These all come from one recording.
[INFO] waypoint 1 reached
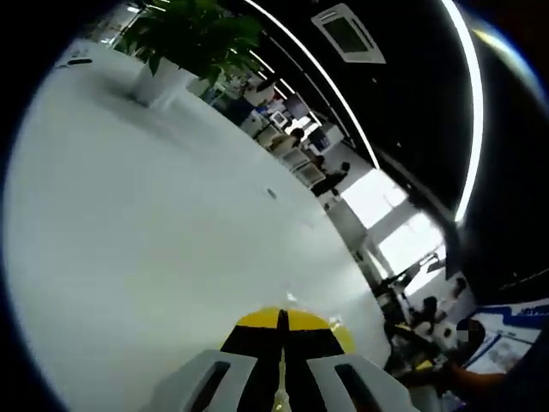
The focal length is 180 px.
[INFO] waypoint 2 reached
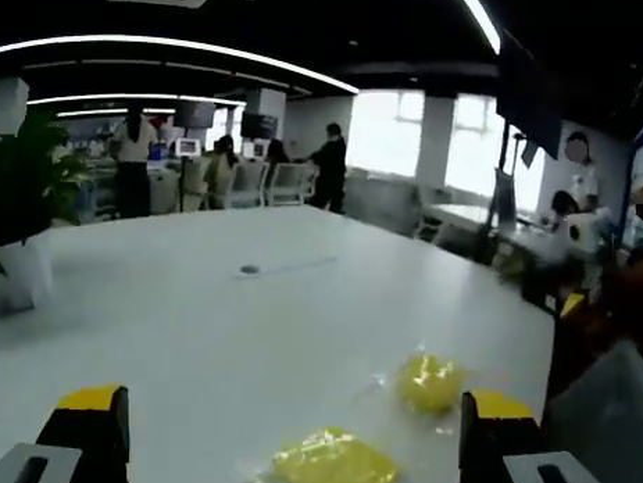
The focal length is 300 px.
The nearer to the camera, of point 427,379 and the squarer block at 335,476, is the squarer block at 335,476.
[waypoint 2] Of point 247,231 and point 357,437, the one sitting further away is point 247,231.
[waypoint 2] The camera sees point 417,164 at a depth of 484.1 centimetres.
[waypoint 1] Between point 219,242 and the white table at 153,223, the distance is 9.8 centimetres.
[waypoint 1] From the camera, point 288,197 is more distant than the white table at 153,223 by 53.2 centimetres.
